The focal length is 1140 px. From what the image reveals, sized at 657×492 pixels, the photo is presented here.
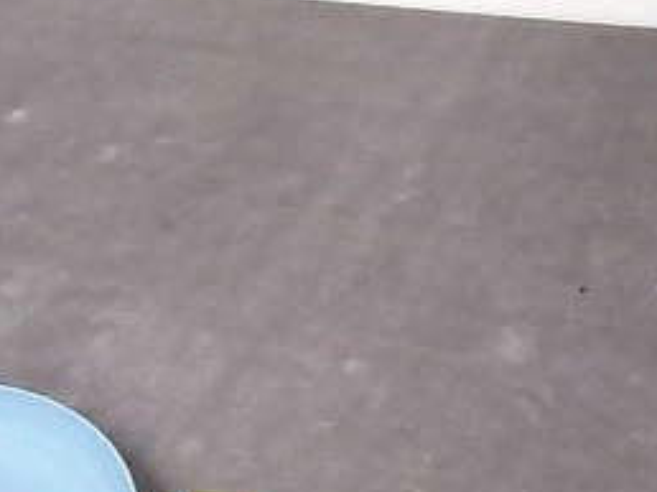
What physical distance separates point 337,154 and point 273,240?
9.0cm

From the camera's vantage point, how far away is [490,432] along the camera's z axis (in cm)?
48.4

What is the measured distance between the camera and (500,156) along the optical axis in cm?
66.0

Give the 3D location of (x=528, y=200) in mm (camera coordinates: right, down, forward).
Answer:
(108, -24, 624)

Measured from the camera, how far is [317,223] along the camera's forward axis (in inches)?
24.33

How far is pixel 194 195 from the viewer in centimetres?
64.9

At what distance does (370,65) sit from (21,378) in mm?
337

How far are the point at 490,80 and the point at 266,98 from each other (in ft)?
0.46

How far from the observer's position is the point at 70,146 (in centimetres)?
69.9

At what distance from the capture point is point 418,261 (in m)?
0.58

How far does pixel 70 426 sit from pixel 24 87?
0.35m

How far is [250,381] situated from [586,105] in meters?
0.30

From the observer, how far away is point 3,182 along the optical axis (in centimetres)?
67.1

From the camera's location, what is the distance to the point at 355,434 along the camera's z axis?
48.8 cm

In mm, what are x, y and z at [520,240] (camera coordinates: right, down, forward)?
(99, -2, 594)

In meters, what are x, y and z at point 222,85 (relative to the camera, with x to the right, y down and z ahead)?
(-0.067, -0.102, 0.749)

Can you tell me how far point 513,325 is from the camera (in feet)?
1.77
